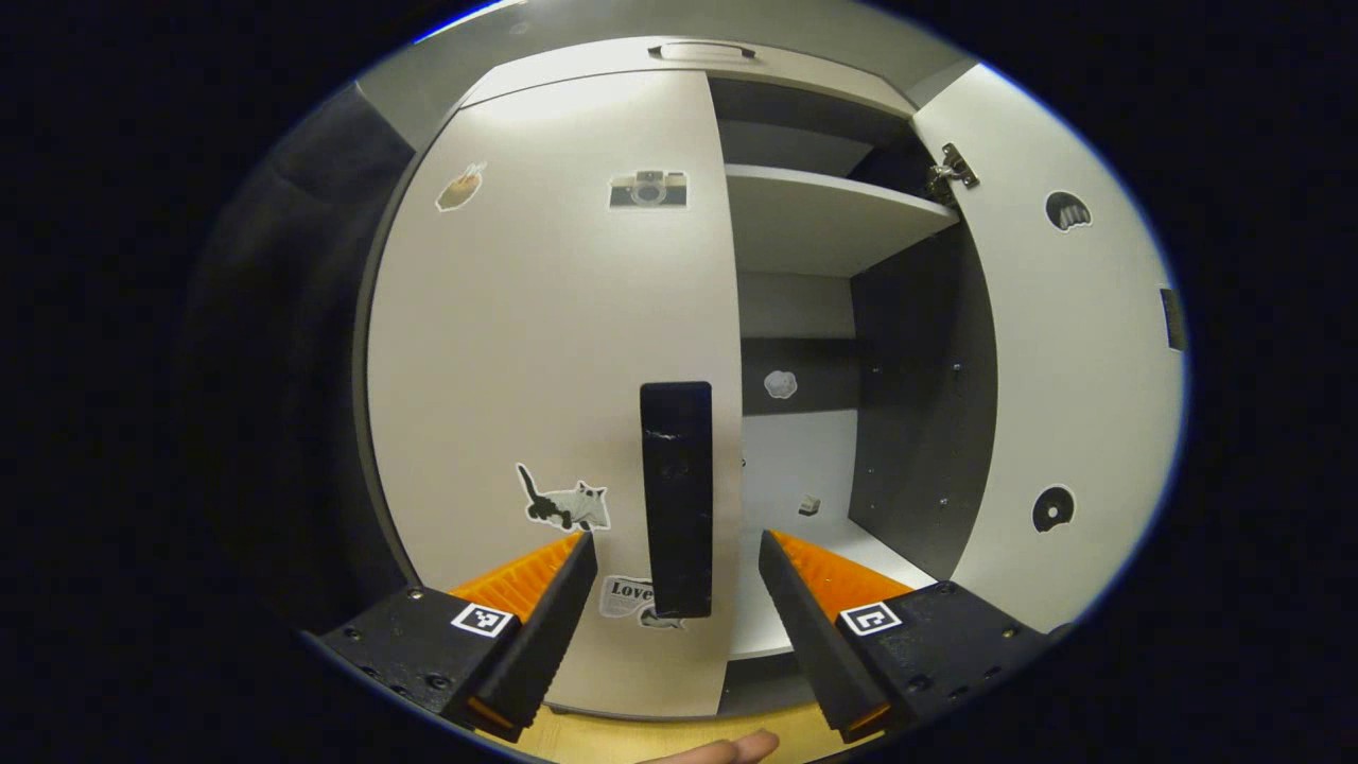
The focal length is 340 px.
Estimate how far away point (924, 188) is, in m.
0.235
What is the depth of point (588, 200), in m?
0.160
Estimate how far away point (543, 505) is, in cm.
16.5
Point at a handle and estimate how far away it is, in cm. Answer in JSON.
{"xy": [677, 499], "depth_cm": 13.1}
